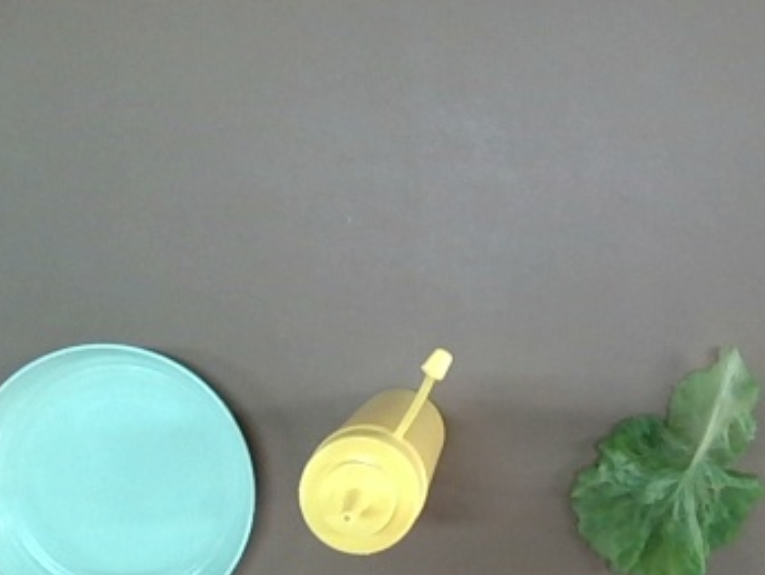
Question: Suppose two copies of the lettuce leaf slid sideways at the same speed in opposite directions. Which way, left or right, is the one that exits the photo first going?
Answer: Right.

Question: Which side should I shove the lettuce leaf from, right or left, so it slides out of the frame across the more distant side edge?
Answer: Right.

